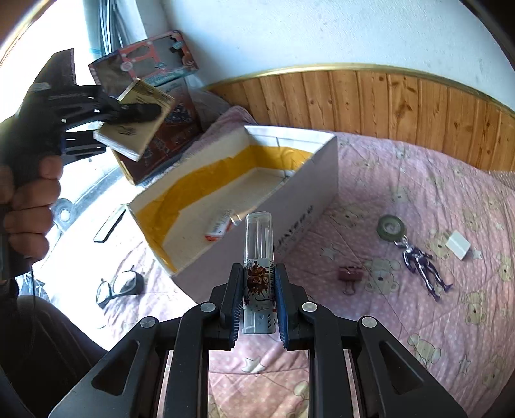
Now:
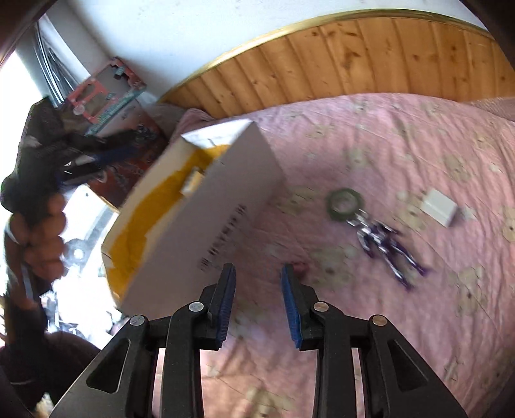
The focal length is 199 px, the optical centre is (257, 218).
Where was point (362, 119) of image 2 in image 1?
[403, 164]
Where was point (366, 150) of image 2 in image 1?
[406, 190]
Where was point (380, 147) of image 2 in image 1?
[417, 190]
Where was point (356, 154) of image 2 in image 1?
[398, 191]
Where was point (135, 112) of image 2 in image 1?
[178, 90]
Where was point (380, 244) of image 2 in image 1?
[419, 263]
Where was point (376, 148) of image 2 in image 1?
[414, 191]
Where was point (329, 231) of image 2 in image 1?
[378, 246]
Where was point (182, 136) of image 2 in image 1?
[245, 126]
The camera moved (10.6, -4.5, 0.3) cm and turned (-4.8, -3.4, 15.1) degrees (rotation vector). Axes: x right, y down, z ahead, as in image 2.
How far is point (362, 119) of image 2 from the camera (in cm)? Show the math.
In image 1: (403, 164)
Lens distortion: too large to triangulate
Depth ≈ 33.0 cm
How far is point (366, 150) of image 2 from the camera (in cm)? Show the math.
In image 1: (406, 190)
Lens distortion: too large to triangulate
Depth ≈ 28.2 cm
